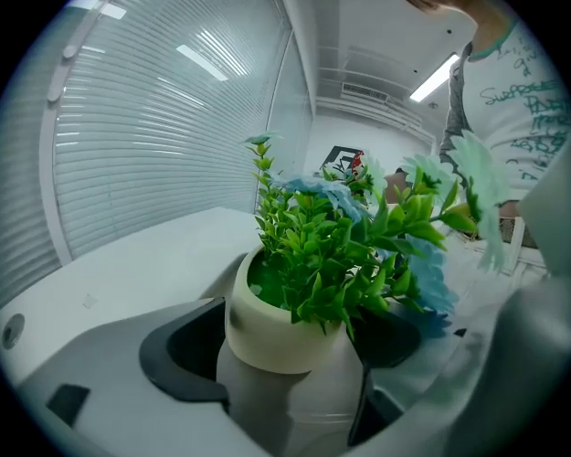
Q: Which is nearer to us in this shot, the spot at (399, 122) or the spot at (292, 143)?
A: spot at (292, 143)
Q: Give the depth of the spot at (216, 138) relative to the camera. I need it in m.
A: 0.55
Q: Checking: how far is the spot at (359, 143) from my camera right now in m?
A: 2.58
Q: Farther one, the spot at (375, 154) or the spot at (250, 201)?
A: spot at (375, 154)
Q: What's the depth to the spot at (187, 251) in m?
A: 0.25
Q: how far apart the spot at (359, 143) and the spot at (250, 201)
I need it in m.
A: 2.99
